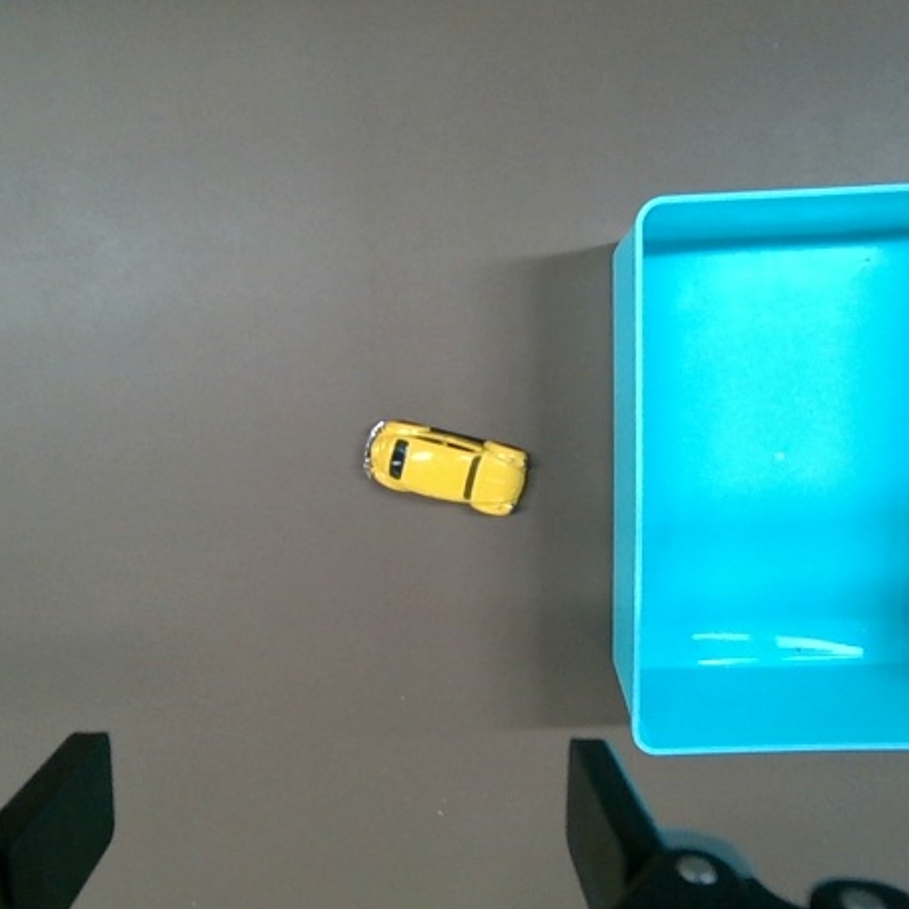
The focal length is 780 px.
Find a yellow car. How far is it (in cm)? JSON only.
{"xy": [418, 458], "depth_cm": 50.7}
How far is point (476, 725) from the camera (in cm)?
56.8
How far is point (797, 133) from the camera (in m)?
0.491
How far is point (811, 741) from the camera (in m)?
0.453
